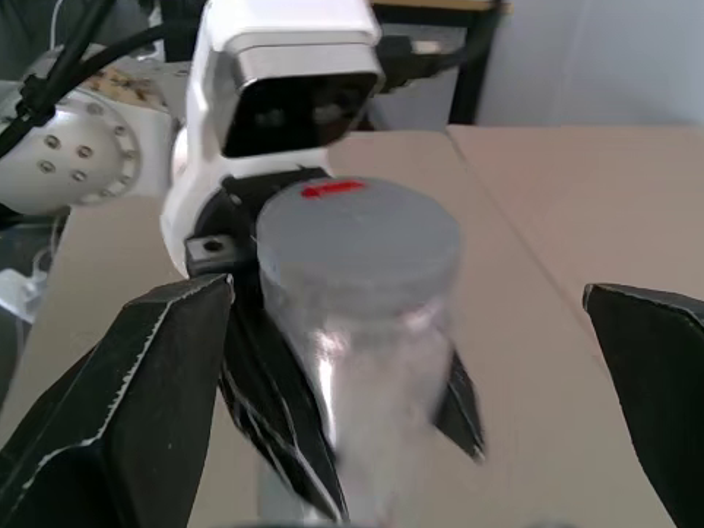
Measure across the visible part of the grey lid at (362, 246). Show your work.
Real size ≈ 4.2 cm
Endpoints: (258, 242), (459, 250)
Apparent size = √((459 − 258)² + (250 − 242)²) = 201 px
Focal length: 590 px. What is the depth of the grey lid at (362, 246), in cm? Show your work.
Depth = focal length × real size / apparent size = 590 × 4.2 / 201 = 12.3 cm
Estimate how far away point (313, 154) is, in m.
0.18
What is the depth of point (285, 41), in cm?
14.6
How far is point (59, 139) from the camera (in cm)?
24.6
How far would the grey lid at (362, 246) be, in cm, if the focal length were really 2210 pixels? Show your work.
Depth = focal length × real size / apparent size = 2210 × 4.2 / 201 = 46.2 cm
